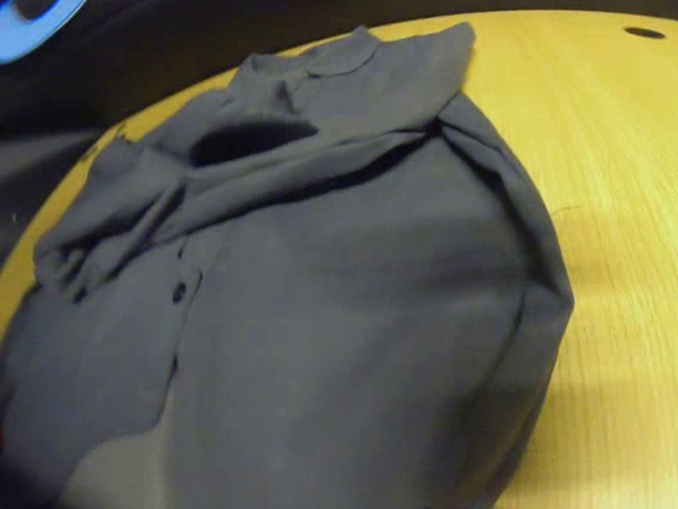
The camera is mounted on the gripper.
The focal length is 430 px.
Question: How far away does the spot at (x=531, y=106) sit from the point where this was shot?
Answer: 27.1 cm

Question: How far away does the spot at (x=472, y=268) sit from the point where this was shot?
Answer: 18.3 cm

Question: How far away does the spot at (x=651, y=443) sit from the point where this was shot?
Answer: 10.3 cm

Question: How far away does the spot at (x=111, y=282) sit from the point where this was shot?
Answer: 29.9 cm

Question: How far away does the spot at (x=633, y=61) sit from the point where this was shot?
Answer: 29.6 cm

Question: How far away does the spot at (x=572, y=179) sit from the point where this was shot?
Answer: 20.6 cm

